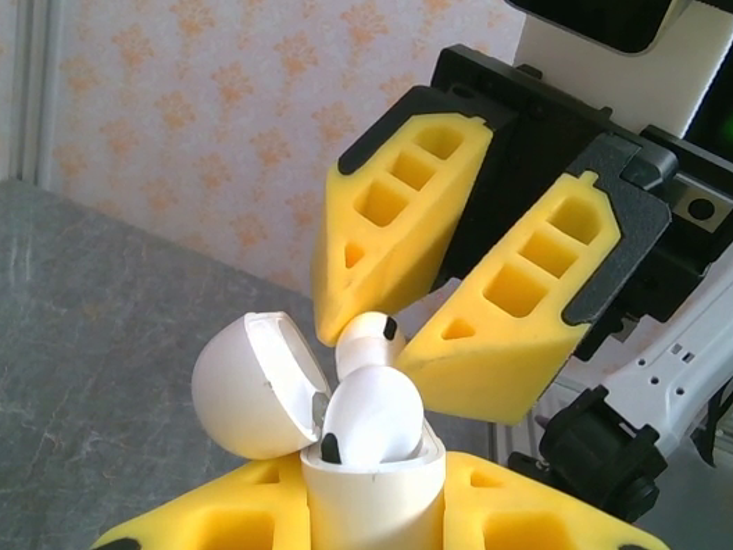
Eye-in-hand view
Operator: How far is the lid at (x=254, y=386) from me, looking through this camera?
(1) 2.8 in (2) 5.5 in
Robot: 1
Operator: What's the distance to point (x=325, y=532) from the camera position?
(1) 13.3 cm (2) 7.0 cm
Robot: 2
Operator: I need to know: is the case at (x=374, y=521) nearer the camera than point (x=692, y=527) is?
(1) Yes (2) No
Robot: 1
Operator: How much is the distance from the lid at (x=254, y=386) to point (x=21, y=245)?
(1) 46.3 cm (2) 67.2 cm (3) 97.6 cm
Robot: 2
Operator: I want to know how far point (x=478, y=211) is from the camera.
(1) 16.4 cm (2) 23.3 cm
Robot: 1
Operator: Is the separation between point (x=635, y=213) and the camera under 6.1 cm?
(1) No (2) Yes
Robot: 1
